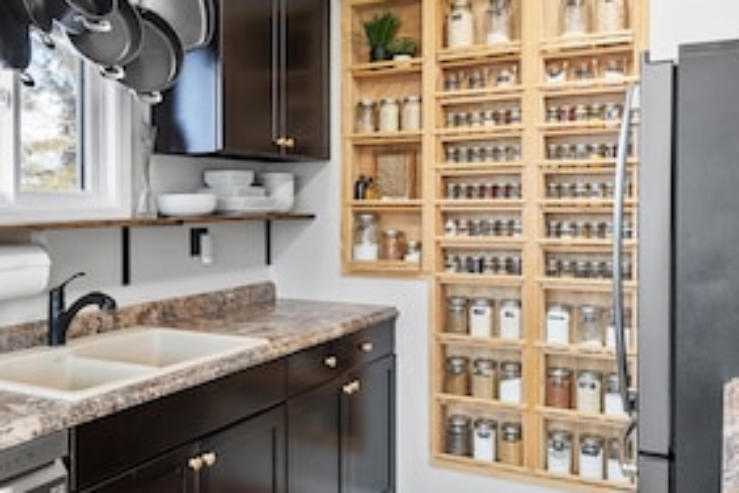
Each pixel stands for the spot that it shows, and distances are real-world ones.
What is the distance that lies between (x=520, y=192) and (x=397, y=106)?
0.63m

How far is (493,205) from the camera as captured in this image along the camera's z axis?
322cm

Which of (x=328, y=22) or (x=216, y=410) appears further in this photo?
(x=328, y=22)

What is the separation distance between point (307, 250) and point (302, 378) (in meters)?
0.96

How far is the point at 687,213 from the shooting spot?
1994mm

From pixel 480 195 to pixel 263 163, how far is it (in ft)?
3.04

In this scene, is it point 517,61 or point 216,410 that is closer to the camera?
point 216,410

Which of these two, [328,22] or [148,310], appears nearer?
[148,310]

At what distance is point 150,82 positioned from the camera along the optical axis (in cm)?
241

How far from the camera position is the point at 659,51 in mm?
2940

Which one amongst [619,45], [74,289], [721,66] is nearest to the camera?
[721,66]

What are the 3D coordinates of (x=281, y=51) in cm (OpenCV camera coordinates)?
(-35, -77, 303)

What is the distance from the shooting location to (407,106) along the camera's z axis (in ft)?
11.0

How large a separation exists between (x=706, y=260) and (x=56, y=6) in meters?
1.76

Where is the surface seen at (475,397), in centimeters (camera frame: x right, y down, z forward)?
(41, 59, 332)

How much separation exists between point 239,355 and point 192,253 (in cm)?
91

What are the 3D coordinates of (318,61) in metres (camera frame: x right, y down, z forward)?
(-0.23, -0.79, 3.33)

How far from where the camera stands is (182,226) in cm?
300

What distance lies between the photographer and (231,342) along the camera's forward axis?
253 centimetres

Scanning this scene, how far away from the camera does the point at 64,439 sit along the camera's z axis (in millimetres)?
1676

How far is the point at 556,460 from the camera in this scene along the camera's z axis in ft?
10.4

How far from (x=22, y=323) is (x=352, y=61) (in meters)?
1.82

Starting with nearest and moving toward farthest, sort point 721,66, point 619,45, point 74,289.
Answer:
point 721,66, point 74,289, point 619,45
